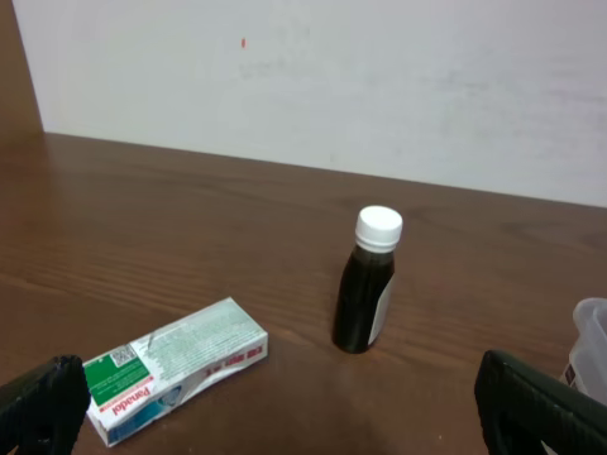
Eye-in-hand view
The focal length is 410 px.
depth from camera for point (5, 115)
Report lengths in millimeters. The depth is 592 mm.
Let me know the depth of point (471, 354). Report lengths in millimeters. Depth: 335 mm.
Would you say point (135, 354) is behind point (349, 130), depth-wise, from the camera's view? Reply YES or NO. NO.
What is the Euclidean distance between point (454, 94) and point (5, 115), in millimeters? About 651 mm.
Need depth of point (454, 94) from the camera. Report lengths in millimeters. Close to 540 mm.
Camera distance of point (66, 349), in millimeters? Close to 296 mm.
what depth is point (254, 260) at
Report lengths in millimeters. 413 mm from the camera.
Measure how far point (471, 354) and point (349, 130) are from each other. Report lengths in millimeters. I get 351 mm.
